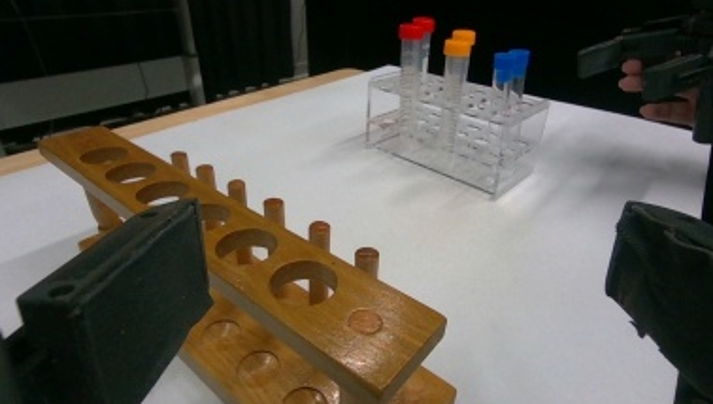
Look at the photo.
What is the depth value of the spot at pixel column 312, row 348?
11.6 cm
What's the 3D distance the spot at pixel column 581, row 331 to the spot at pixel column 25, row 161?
53.6 cm
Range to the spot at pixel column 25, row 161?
44.0 cm
